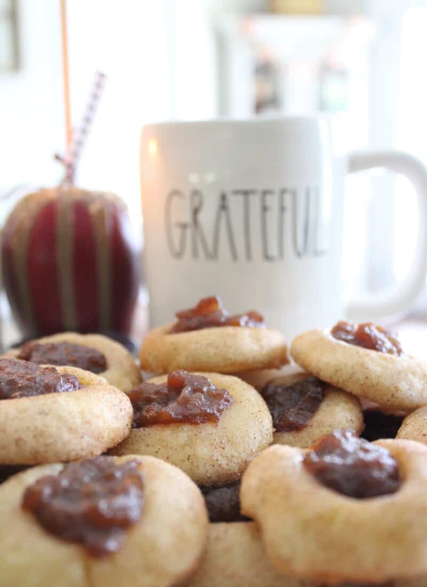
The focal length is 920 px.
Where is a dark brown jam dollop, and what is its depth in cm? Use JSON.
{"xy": [88, 502], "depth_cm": 22.8}
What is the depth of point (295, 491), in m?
0.234
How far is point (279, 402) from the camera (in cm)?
31.5
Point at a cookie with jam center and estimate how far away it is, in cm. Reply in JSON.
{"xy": [208, 437], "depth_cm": 28.2}
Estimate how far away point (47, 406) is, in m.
0.253
